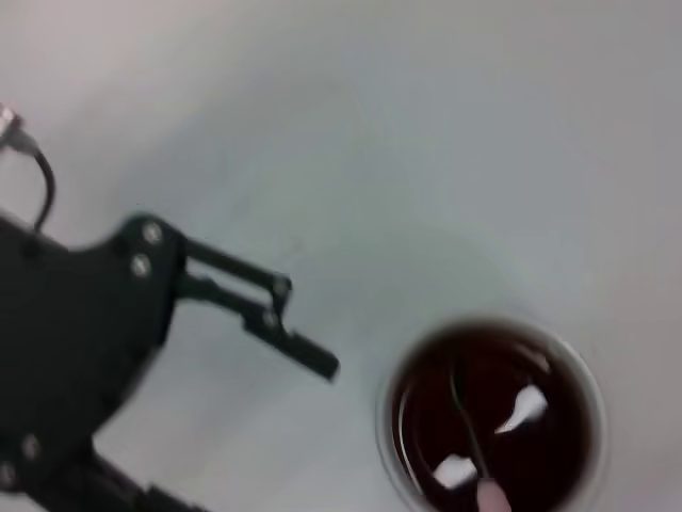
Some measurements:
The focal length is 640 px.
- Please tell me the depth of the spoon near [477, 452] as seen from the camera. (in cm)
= 30.0
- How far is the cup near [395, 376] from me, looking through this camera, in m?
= 0.317
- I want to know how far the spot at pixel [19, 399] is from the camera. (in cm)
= 18.1
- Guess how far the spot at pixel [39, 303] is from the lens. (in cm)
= 18.5
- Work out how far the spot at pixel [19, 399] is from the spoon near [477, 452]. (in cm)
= 19.9
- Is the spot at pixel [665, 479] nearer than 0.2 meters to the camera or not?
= no
